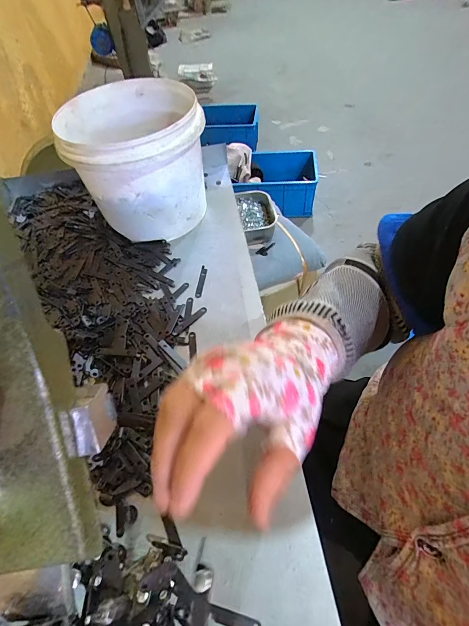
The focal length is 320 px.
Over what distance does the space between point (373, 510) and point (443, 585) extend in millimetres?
111

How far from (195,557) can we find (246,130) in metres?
2.254

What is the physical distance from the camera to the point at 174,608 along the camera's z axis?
0.239m

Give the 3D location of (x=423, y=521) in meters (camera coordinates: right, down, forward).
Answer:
(0.143, 0.158, 0.245)

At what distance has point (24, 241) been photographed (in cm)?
50.2

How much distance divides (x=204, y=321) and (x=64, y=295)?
192 mm

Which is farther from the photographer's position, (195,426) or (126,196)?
(126,196)

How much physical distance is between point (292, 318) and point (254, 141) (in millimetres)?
2162

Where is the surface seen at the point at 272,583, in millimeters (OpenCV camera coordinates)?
(29, 208, 248)

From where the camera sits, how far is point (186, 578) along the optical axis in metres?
0.249

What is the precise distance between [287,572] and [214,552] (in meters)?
0.058

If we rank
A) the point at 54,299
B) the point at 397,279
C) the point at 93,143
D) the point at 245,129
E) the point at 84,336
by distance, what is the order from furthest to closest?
1. the point at 245,129
2. the point at 93,143
3. the point at 54,299
4. the point at 84,336
5. the point at 397,279

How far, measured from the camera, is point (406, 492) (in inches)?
10.27

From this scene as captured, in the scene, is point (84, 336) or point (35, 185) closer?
point (84, 336)

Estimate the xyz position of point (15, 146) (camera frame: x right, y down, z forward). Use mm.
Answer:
(-1246, -949, 1840)

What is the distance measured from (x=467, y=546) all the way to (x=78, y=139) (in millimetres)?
592

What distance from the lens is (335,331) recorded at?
26.0 centimetres

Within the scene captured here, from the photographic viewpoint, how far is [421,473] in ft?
0.811

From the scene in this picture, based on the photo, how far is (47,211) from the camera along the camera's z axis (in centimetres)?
53.6

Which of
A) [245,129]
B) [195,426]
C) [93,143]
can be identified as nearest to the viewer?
[195,426]

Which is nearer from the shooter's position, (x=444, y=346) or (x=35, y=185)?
(x=444, y=346)

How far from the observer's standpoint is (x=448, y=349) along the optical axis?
211 millimetres

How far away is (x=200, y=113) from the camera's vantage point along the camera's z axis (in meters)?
0.423
